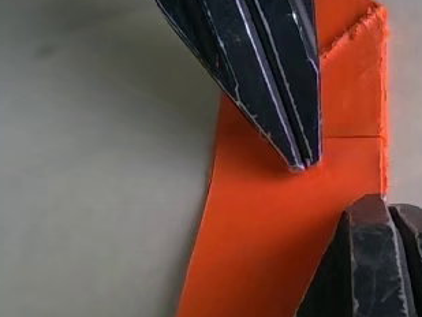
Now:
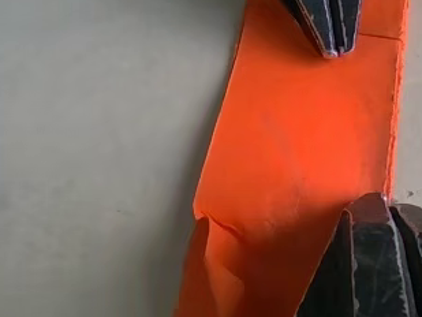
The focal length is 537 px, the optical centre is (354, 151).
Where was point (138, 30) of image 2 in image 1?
[114, 167]
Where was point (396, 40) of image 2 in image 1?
[377, 137]
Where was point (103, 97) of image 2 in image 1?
[80, 244]
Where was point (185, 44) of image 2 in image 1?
[160, 175]
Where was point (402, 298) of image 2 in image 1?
on the gripper
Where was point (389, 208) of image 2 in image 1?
on the gripper
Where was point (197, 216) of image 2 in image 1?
out of view
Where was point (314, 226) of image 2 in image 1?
out of view
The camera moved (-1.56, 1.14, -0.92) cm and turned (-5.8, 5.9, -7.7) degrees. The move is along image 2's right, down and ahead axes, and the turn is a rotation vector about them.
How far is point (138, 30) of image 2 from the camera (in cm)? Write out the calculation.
Match in image 1: (114, 167)
Lens distortion: small
Without the rotation = (114, 167) rotated by (5.8, -5.9, 7.7) degrees = (47, 74)
Parallax in x = 47 - 138 = -91 px
Pixels from centre = 47 - 354 = -307 px
Depth = (focal length * move right - pixels from centre * move ahead) / parallax = (537 * (-1.56) - (-307) * (-0.92)) / (-91) = (-837.72 - 282.44) / (-91) = -1120.16 / (-91) = 12.3 cm
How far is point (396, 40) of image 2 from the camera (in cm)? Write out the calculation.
Match in image 1: (377, 137)
Lens distortion: small
Without the rotation = (377, 137) rotated by (5.8, -5.9, 7.7) degrees = (327, 82)
Parallax in x = 327 - 396 = -69 px
Pixels from centre = 327 - 354 = -27 px
Depth = (focal length * move right - pixels from centre * move ahead) / parallax = (537 * (-1.56) - (-27) * (-0.92)) / (-69) = (-837.72 - 24.84) / (-69) = -862.56 / (-69) = 12.5 cm
